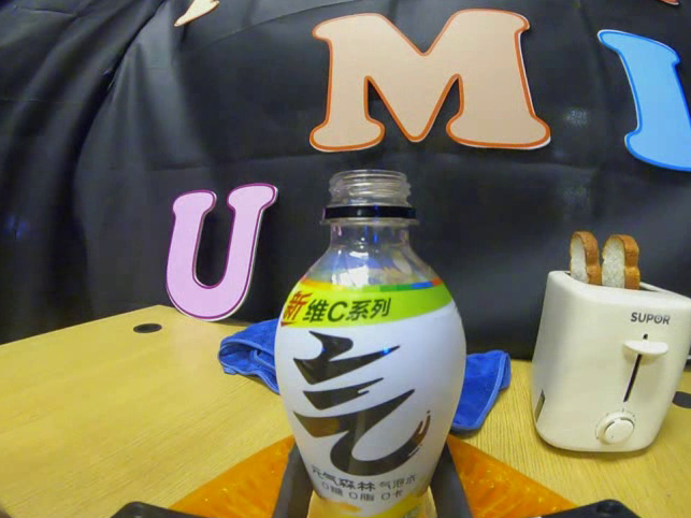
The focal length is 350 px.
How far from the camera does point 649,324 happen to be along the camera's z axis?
0.18 meters

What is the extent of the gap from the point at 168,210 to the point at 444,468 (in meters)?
0.73

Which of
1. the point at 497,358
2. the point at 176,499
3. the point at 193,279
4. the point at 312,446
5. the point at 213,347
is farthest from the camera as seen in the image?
the point at 193,279

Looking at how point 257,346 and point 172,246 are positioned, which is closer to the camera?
point 257,346

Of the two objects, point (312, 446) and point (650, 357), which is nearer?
point (312, 446)

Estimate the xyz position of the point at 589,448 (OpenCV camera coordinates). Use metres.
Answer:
(0.208, 0.182, 0.199)

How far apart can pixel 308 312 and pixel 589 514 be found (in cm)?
10.3

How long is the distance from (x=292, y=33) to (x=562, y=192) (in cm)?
58.0

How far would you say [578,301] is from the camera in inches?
9.01

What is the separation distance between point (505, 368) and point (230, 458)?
35.9 cm

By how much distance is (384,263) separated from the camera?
0.09 m

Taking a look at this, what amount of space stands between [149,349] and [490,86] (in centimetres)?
74.1

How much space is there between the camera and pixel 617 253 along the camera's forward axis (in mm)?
286

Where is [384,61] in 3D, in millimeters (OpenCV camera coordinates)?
(54, -378, 492)

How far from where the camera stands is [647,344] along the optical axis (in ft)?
0.58

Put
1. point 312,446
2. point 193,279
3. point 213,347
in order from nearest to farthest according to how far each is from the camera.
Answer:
point 312,446 < point 213,347 < point 193,279

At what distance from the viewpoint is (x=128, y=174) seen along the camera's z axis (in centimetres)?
66.2

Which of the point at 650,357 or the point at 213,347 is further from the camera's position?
the point at 213,347

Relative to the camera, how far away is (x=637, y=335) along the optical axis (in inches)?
7.26

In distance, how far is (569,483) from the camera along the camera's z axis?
0.18 meters

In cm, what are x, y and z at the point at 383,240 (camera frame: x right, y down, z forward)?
(1.1, -0.6, 9.9)

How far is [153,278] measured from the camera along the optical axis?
691 mm

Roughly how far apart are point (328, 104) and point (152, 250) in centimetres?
49.9
